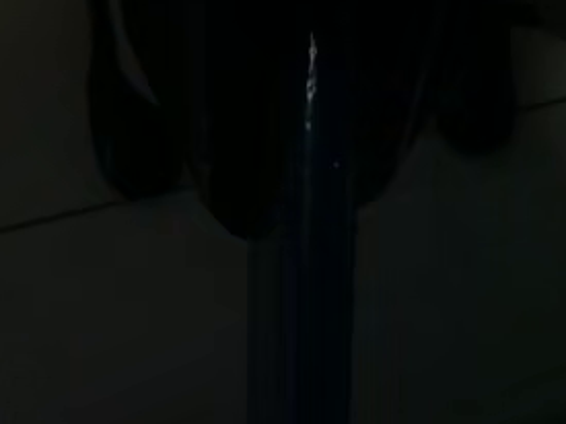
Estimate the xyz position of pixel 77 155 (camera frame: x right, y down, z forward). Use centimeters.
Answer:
(-15.8, -4.3, 62.3)

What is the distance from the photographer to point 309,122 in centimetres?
7.1

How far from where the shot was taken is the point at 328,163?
0.072 metres

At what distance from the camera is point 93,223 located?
2.044 feet

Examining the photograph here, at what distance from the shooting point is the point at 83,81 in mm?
626

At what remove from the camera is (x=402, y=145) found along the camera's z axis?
76 mm

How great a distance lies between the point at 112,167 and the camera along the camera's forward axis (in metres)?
0.622

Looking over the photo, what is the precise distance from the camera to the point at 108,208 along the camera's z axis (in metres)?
0.624

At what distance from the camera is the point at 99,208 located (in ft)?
2.045

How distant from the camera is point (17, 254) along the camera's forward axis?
612 millimetres
